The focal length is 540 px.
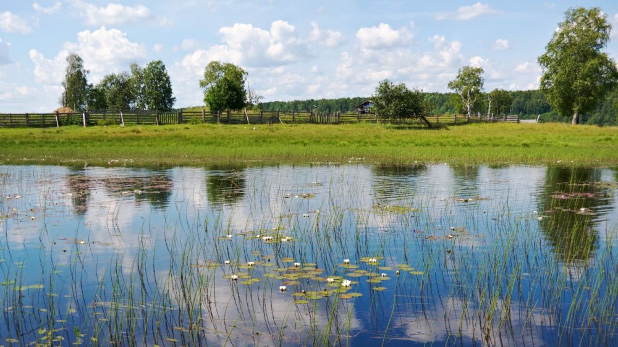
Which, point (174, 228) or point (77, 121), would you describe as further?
point (77, 121)

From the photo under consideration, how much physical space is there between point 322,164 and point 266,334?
24.4 metres

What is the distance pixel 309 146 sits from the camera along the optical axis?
42.8m

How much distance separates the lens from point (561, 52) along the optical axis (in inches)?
3081

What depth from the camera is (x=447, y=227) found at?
1308cm

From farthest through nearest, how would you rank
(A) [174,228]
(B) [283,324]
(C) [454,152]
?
(C) [454,152] > (A) [174,228] > (B) [283,324]

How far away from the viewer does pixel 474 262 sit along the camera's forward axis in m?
9.99

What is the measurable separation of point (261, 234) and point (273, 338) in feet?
18.1

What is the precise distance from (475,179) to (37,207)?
17.0 meters

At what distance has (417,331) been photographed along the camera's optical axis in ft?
23.1

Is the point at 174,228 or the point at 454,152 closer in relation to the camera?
the point at 174,228

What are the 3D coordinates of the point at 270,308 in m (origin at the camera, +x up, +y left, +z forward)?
(-1.94, 0.56, 7.76)

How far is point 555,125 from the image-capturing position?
70.3 m

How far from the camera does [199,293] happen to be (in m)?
8.04

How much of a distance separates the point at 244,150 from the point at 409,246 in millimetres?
27982

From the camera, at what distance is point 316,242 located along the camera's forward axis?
11.5 metres

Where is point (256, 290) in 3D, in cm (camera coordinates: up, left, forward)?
(-185, 83, 852)

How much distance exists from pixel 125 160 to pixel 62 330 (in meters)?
29.2

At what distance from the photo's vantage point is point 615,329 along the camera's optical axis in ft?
22.9

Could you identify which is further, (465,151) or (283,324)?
(465,151)

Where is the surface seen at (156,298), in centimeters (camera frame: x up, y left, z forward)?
(-190, 232, 816)

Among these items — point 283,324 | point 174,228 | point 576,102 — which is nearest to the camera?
point 283,324

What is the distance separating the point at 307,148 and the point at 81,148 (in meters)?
17.4
